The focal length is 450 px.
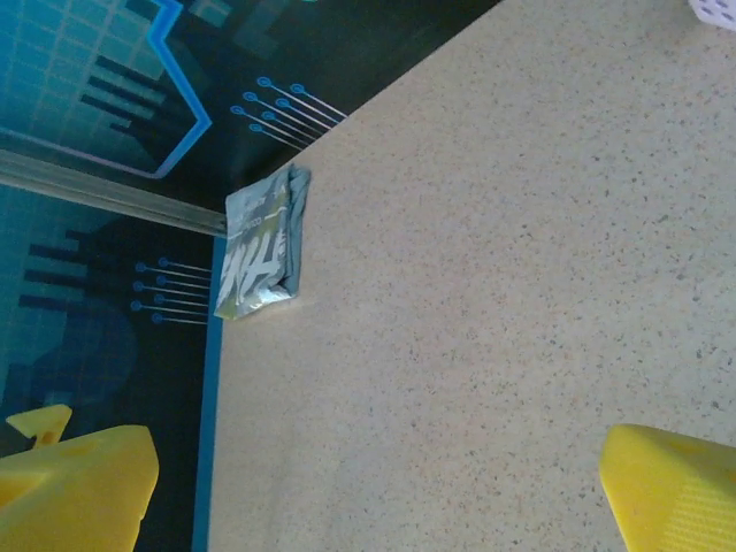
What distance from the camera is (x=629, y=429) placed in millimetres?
84

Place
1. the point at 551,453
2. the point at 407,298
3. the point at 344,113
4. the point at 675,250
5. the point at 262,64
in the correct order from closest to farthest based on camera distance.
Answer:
the point at 675,250
the point at 551,453
the point at 407,298
the point at 262,64
the point at 344,113

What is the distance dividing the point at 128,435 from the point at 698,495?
9.7 cm

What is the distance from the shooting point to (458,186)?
464 millimetres

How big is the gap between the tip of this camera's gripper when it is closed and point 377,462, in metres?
0.42

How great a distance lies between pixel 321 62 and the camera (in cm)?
54.7

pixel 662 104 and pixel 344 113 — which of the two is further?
pixel 344 113

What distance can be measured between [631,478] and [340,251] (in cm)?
52.4

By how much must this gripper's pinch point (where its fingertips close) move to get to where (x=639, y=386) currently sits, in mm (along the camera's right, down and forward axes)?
(186, 39, 216)

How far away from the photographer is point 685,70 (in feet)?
1.06

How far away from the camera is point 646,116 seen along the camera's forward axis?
337 millimetres

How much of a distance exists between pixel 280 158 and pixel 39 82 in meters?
0.33

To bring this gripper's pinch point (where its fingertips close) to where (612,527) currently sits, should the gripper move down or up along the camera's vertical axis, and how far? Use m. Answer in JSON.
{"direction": "down", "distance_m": 0.134}

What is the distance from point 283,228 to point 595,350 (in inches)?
18.10

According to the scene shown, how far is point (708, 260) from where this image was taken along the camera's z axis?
29.2cm

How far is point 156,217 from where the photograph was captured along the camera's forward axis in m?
0.87

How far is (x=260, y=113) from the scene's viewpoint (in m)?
0.63

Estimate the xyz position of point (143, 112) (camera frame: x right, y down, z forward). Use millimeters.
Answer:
(-320, -238, 630)

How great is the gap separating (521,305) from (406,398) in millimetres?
157

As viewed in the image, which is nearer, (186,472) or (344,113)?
(344,113)

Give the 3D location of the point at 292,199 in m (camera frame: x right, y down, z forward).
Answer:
(-0.116, -0.123, 0.681)

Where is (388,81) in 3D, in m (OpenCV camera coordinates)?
(0.024, -0.257, 0.577)

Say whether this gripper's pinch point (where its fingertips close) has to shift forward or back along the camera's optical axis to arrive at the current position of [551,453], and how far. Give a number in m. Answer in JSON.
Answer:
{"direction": "forward", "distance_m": 0.252}

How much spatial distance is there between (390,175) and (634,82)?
0.889ft

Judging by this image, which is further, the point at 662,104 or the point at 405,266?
the point at 405,266

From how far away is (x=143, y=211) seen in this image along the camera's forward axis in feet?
2.77

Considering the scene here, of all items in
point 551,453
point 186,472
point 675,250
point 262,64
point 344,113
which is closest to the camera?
point 675,250
